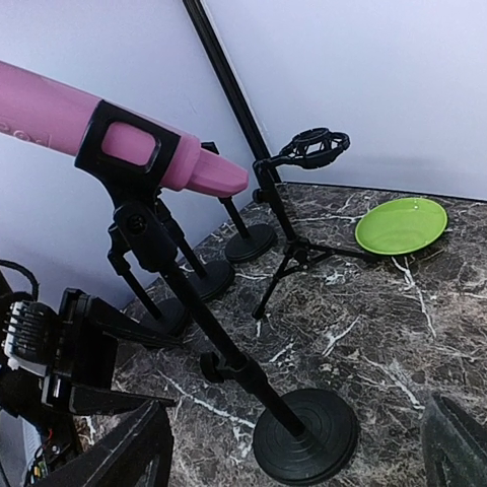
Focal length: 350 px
lens-to-pink microphone distance ... 11.9 cm
Euclidean distance to the stand at <299, 249> from fingertips ... 41.9 cm
the pink microphone horizontal side vs hand ... left
